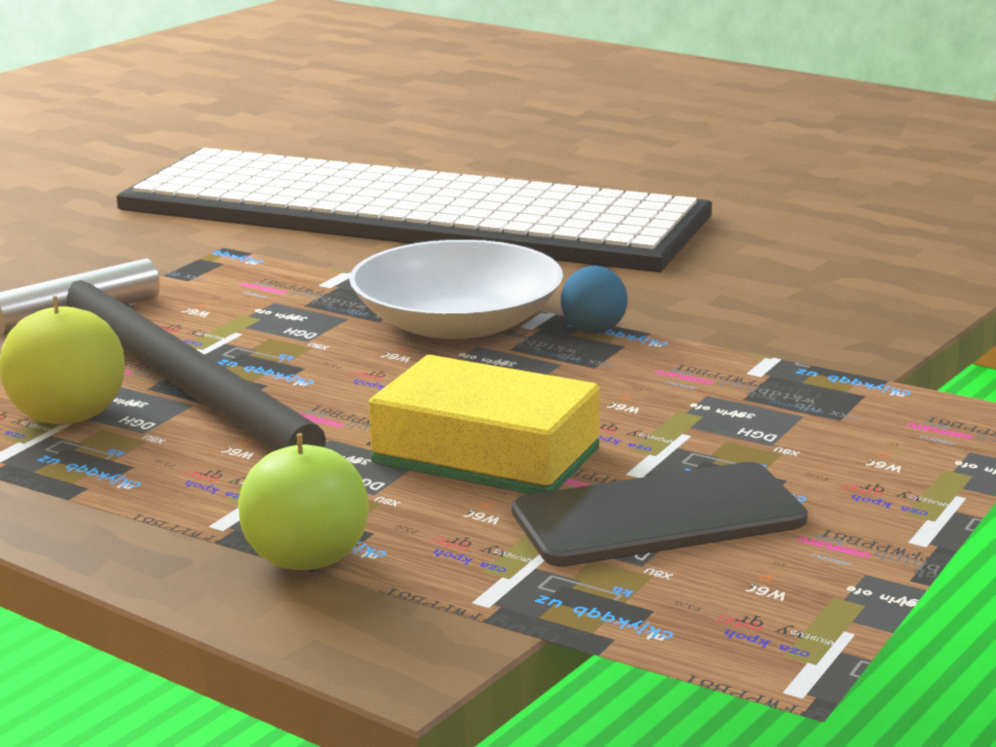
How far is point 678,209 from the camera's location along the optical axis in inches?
55.35

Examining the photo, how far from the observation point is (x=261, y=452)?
3.517ft

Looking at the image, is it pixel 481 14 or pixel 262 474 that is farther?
pixel 481 14

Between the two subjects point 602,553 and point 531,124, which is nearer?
point 602,553

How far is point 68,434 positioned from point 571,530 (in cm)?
31.5

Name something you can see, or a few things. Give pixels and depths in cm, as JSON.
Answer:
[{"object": "phone", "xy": [657, 514], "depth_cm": 97.9}, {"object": "hammer", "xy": [163, 349], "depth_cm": 115.3}]

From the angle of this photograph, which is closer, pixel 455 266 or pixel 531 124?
pixel 455 266

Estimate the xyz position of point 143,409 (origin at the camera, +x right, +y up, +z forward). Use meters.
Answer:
(-0.208, -0.021, 1.129)

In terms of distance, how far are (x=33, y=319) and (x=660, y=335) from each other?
391mm

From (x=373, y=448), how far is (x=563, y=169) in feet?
1.836

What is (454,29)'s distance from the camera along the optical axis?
202.5 cm

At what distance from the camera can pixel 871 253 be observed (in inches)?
53.68

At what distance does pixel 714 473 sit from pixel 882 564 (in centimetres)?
11.5

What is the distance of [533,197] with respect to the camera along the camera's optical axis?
143.9 centimetres

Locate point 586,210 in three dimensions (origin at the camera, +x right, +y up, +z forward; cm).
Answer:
(6.5, 11.9, 140.7)

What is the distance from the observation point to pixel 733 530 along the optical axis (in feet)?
3.171

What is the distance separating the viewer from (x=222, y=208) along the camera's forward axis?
1441 mm

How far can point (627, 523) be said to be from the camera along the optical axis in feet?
3.182
